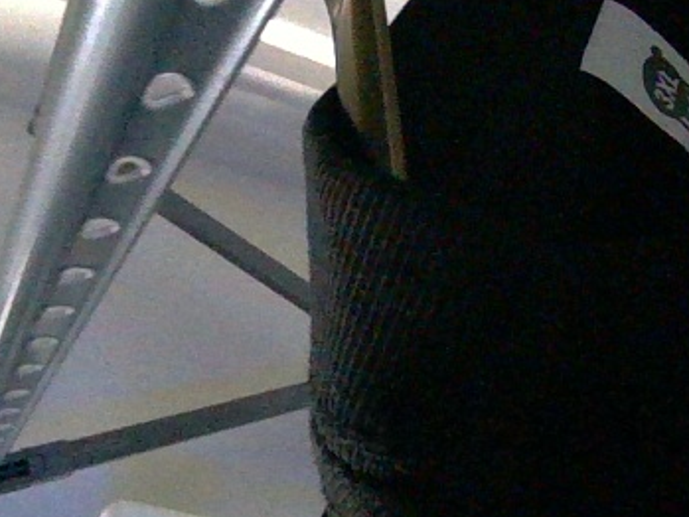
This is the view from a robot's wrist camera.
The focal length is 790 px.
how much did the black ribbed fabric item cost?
there's no way to tell its price from the photo.
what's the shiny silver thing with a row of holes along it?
a perforated metal post
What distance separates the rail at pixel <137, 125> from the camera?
271 mm
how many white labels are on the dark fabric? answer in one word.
one
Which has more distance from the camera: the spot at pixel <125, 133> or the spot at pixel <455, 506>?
the spot at pixel <125, 133>
